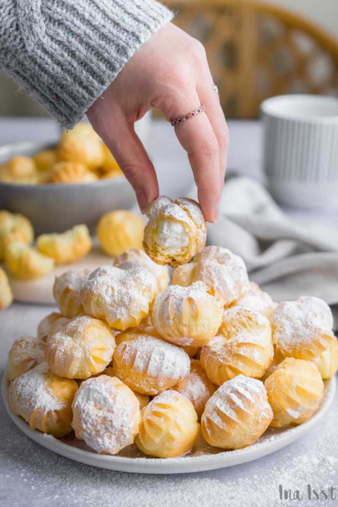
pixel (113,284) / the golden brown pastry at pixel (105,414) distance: 0.073 m
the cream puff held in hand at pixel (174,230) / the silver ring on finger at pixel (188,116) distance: 0.063 m
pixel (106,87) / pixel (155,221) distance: 0.078 m
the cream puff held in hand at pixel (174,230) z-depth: 0.481 m
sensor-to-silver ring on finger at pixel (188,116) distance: 0.470 m
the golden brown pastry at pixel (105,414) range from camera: 0.435 m
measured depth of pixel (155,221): 0.487 m
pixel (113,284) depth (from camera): 0.472 m
